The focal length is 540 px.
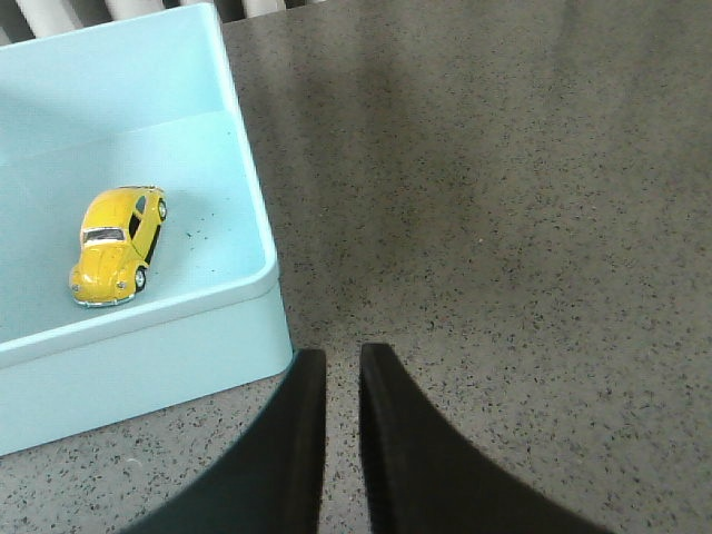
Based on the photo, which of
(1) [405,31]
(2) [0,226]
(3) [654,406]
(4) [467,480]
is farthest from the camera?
(1) [405,31]

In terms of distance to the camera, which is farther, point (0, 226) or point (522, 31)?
point (522, 31)

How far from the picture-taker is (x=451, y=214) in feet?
1.356

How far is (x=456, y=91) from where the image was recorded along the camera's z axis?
20.42 inches

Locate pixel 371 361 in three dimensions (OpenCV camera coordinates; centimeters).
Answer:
(0.3, 2.3, 10.5)

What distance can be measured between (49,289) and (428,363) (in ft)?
0.907

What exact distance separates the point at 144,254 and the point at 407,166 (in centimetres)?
21.7

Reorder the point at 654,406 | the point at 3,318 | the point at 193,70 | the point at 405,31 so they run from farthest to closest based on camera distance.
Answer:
the point at 405,31, the point at 193,70, the point at 3,318, the point at 654,406

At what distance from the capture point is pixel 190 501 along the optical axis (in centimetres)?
6.4

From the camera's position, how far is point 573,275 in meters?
0.364

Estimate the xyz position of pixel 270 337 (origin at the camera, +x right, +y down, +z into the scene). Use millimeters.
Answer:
(-47, 52, 297)

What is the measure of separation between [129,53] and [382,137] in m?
0.226

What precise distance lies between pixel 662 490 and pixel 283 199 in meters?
0.314

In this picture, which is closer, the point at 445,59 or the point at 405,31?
the point at 445,59

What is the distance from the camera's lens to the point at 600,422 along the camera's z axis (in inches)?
11.75

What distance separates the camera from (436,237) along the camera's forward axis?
399 millimetres

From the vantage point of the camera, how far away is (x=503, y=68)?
1.755 ft

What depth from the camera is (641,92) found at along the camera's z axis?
1.575ft

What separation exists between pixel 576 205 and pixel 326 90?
26.8 cm

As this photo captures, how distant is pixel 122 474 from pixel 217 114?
1.098 feet

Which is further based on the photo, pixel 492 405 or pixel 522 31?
pixel 522 31

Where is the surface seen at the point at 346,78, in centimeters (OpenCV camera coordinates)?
(-1.0, -16.6, 55.3)

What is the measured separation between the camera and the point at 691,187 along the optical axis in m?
0.399
